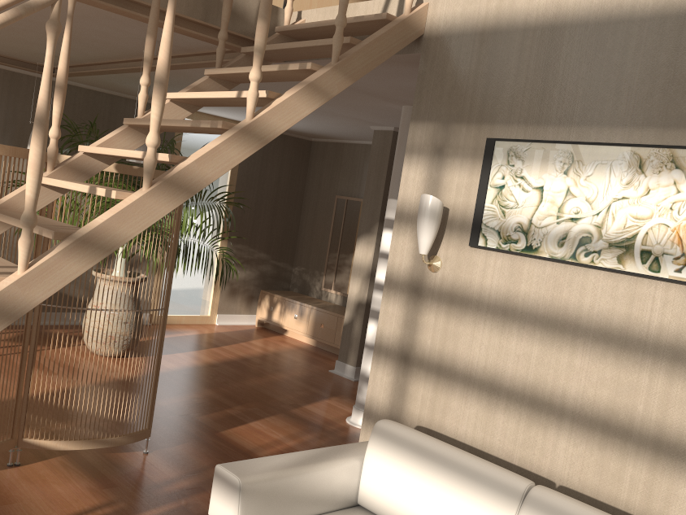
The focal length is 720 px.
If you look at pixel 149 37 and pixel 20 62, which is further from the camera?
pixel 20 62

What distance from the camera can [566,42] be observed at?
3.01 m

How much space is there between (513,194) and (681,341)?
0.89m

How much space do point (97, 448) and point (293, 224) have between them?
17.3 ft

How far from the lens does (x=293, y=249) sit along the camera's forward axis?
919 centimetres

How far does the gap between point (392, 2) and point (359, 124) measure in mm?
3127

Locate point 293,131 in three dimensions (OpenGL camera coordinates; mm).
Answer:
(-596, 1498, -8537)

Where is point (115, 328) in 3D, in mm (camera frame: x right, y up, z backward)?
(-1940, -602, -6067)

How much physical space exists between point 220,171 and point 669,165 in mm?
1683

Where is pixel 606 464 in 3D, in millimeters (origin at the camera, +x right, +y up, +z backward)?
(997, -781, -2780)

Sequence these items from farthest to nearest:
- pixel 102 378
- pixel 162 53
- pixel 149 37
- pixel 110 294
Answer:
pixel 110 294 → pixel 102 378 → pixel 149 37 → pixel 162 53

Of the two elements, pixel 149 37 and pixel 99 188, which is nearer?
pixel 99 188

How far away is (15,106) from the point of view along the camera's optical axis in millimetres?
6554

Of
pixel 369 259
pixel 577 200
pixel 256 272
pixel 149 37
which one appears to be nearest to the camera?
pixel 577 200

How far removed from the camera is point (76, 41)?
5089 mm

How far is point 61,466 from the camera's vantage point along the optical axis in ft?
12.5

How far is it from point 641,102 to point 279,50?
180cm

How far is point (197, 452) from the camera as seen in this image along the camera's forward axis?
434 cm

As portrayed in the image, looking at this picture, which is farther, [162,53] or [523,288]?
[523,288]

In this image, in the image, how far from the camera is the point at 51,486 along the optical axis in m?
3.55

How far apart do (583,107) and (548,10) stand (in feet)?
1.55

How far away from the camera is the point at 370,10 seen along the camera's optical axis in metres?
3.82

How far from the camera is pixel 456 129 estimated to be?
337 centimetres
